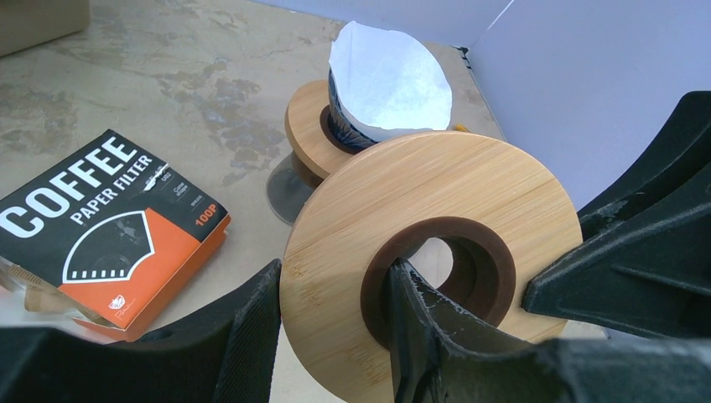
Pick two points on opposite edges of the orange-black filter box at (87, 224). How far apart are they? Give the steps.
Actual span: about 14.1 cm
Endpoints: (35, 178), (171, 298)
Span in the image = sqrt((171 - 35)^2 + (298 - 178)^2) = 181 px
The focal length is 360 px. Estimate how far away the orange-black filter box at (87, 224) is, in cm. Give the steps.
Distance from the camera = focal length * actual span / span in the image = 360 * 14.1 / 181 = 28.0 cm
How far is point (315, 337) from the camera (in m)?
0.132
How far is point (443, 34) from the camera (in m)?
0.814
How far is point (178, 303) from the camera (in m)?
0.336
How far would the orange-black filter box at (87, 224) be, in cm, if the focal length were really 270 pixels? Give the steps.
Distance from the camera = focal length * actual span / span in the image = 270 * 14.1 / 181 = 21.0 cm
